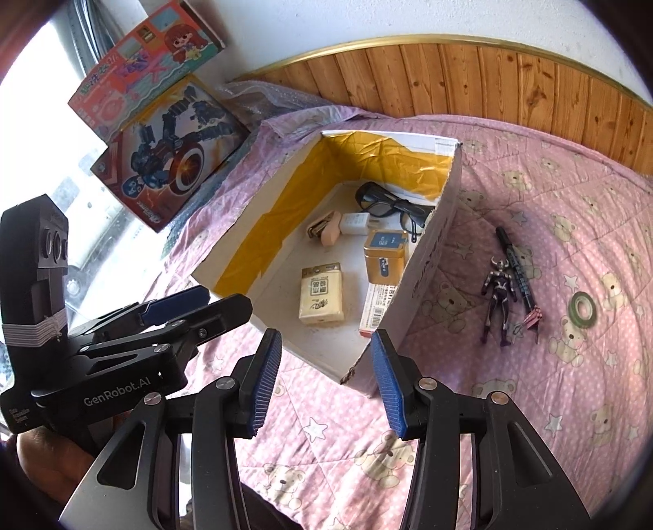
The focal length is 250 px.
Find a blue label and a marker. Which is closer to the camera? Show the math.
Blue label: pixel (382, 240), depth ≈ 29.0 cm
Marker: pixel (534, 312), depth ≈ 21.1 cm
Depths: 21.1 < 29.0
Closer: marker
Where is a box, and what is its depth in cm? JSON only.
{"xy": [155, 162], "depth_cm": 57.0}
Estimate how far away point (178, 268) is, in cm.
50.0
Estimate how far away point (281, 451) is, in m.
0.235
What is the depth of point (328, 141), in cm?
37.7
